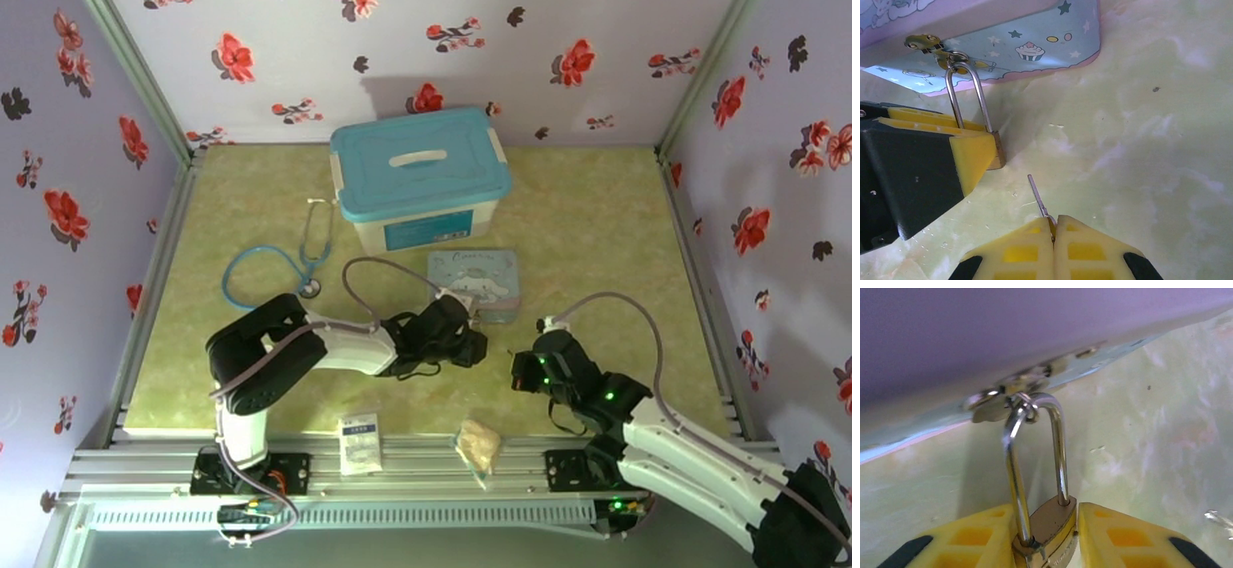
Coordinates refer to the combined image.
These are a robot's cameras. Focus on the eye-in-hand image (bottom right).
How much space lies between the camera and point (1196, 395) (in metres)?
0.182

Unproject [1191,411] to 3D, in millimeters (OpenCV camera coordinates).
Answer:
(112, -12, 175)

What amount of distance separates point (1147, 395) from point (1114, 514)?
100 mm

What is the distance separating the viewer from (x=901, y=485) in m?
0.079

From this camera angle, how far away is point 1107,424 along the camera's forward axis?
0.130 meters

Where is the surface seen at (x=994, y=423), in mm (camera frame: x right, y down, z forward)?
(-22, -2, 99)

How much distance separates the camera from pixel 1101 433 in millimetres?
127

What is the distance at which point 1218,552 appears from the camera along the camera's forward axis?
6.45 inches

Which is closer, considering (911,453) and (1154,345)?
(911,453)

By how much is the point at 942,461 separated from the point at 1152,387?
0.138 m

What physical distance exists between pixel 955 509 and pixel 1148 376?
14.1cm

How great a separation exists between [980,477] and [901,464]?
2.8 cm

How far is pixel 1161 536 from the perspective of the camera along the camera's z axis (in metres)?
0.064

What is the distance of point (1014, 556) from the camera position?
73mm

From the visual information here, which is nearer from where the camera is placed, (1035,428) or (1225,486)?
(1035,428)

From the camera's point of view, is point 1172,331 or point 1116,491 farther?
point 1172,331

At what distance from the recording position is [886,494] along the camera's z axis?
7.6 centimetres
